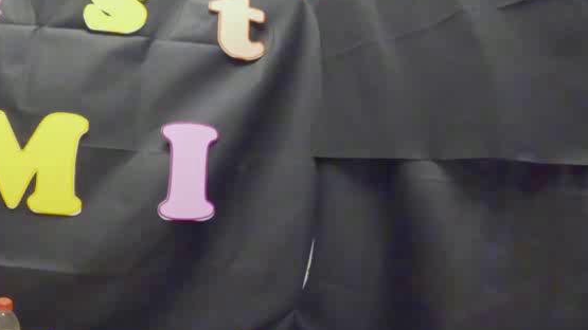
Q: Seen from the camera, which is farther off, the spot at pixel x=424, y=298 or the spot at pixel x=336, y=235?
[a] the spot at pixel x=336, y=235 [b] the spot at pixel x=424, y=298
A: [a] the spot at pixel x=336, y=235
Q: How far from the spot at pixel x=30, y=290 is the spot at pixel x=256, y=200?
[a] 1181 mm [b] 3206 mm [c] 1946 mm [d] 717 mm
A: [d] 717 mm
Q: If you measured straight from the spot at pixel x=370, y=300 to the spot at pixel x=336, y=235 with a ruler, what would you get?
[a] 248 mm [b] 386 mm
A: [a] 248 mm
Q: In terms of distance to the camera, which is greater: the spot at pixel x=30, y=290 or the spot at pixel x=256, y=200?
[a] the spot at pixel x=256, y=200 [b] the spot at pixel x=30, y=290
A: [a] the spot at pixel x=256, y=200
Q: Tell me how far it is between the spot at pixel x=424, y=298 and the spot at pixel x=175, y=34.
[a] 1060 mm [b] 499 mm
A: [a] 1060 mm
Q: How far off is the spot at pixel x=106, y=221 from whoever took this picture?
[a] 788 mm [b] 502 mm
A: [a] 788 mm
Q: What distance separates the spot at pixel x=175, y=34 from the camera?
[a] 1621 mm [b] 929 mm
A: [b] 929 mm
